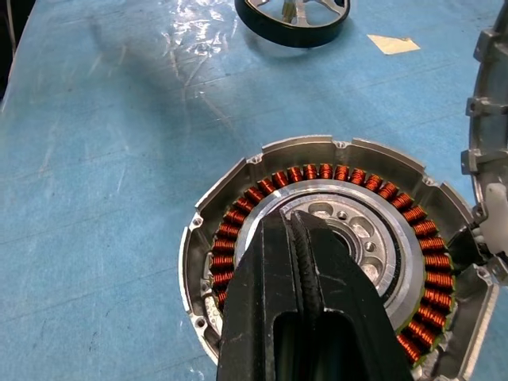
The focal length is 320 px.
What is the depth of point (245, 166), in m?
0.125
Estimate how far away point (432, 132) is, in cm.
17.0
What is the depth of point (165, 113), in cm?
20.0
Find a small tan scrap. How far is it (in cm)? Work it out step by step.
Location: (393, 44)
Edge pixels: (374, 44), (419, 48)
Size in pixels = √((419 − 374)² + (48 − 44)²) = 45 px
Real size ≈ 3.0 cm
Distance from the camera = focal length × real size ÷ size in pixels = 320 × 3.0 ÷ 45 = 21.3 cm
